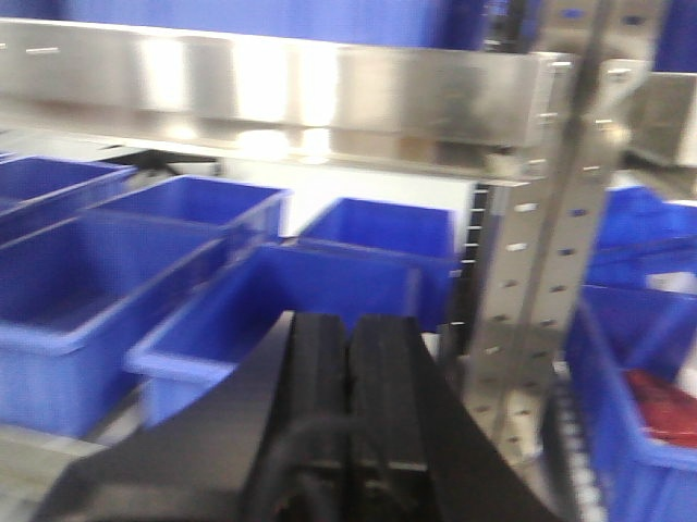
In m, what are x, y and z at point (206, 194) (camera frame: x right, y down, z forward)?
(-0.369, -0.119, 1.533)

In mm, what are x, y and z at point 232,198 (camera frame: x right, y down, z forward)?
(-293, -106, 1519)

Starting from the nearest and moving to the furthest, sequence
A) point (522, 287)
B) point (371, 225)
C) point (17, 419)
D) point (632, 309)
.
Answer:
point (522, 287) → point (17, 419) → point (632, 309) → point (371, 225)

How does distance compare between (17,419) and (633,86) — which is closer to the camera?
(633,86)

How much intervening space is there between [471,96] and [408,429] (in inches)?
16.71

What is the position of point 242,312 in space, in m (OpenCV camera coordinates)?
(-0.220, 0.181, 1.261)

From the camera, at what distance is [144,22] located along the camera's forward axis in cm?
52.9

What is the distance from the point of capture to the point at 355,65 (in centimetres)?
46.6

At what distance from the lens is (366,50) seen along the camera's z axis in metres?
0.46

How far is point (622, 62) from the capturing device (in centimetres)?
50.5

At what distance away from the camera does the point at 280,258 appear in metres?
1.25

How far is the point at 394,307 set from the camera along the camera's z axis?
3.970 feet

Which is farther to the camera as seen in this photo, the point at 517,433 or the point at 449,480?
the point at 517,433

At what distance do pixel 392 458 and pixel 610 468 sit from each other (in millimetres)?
891

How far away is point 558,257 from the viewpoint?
0.63 metres

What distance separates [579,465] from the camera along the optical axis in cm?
88.2

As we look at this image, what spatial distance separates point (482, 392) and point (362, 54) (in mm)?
470

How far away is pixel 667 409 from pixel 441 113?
0.91m

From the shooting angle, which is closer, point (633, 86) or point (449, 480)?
point (449, 480)

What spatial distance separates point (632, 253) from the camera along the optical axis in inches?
46.58

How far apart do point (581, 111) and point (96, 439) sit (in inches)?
30.25

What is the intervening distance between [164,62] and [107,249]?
78.0 centimetres

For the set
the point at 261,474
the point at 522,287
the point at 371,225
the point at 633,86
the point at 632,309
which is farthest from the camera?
the point at 371,225
